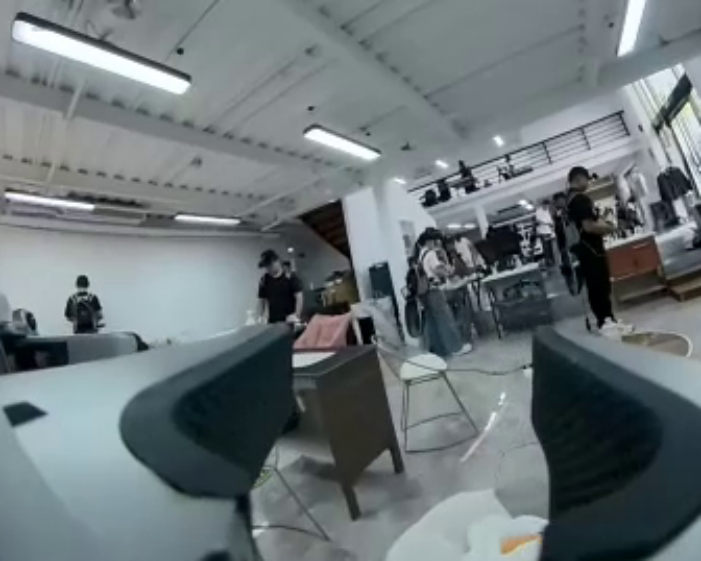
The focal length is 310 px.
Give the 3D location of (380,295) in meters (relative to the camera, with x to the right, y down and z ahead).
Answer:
(0.442, 0.224, 4.791)

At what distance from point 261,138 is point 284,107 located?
688 millimetres

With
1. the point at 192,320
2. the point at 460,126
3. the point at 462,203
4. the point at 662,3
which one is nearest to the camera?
the point at 662,3

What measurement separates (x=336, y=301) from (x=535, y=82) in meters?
4.336

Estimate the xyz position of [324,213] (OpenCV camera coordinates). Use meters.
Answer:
(-0.425, -1.026, 4.920)

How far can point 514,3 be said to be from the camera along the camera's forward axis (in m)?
1.574

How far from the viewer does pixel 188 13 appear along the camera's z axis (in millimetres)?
1479

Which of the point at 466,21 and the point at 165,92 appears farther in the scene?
the point at 165,92

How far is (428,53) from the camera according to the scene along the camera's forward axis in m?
2.178

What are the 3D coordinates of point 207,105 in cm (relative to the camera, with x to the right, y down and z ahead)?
(-139.4, -151.9, 254.8)

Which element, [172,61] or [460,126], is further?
[460,126]

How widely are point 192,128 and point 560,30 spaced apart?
12.569ft

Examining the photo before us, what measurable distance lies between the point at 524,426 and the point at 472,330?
8.089 ft

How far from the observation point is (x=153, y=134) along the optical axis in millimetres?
2595

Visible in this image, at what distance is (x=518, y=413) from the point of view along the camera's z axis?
6.338ft

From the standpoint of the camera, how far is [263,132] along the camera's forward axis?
323.1cm

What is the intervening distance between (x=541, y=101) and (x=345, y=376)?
3.986 meters

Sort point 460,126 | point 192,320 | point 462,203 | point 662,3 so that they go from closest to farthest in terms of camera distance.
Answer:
point 662,3 < point 460,126 < point 462,203 < point 192,320

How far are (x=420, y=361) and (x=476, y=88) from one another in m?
2.874

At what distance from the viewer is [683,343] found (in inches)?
38.71

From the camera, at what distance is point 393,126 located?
3515 mm

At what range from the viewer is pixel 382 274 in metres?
4.721

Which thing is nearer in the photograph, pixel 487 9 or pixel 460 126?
pixel 487 9
